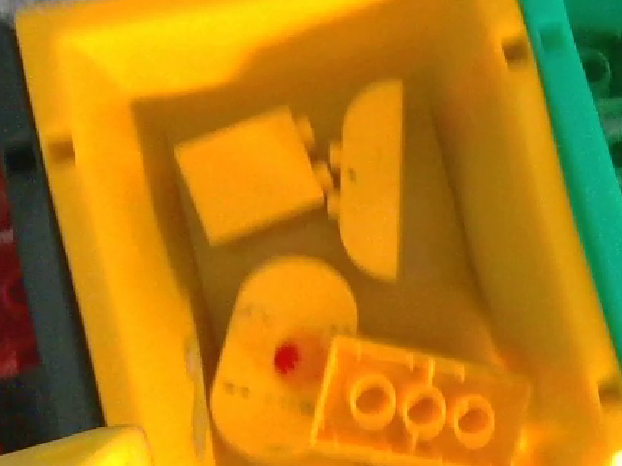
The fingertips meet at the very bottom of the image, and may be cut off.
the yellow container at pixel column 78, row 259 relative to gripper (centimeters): left 7, up 1, forward 4
